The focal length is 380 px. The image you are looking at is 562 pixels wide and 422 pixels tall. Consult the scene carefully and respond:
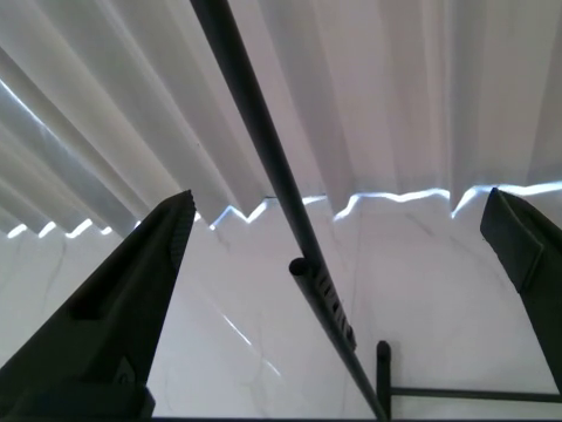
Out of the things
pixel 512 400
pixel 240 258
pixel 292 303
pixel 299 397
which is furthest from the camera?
pixel 240 258

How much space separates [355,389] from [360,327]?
17.8cm

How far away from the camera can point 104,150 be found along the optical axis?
4.397 feet

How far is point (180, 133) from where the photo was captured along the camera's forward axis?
1.297 m

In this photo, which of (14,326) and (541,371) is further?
(14,326)

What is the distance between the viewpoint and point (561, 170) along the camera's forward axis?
1.167 metres

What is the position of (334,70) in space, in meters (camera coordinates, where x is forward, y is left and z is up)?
(1.043, -0.149, 0.388)

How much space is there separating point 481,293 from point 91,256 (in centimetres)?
152.6

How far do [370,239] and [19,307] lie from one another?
1.446 meters

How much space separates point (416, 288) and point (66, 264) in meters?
1.448

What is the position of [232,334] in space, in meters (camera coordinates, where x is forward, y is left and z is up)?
(1.234, 0.154, -0.400)

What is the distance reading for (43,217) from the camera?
6.034 ft

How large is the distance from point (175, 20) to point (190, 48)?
81 mm

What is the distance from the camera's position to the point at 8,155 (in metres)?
1.538

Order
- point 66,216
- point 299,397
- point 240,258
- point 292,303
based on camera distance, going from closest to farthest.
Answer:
point 299,397 → point 292,303 → point 240,258 → point 66,216

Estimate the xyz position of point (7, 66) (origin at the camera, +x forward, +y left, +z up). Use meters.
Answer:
(1.149, 0.791, 0.421)

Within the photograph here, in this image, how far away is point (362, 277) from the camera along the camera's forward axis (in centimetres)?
123.2

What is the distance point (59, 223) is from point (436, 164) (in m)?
1.631

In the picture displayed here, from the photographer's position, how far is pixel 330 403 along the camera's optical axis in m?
1.011

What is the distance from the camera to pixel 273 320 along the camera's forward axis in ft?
4.013

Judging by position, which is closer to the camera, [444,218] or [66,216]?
[444,218]

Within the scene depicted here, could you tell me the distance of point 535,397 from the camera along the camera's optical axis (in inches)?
33.80

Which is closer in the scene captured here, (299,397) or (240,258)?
(299,397)
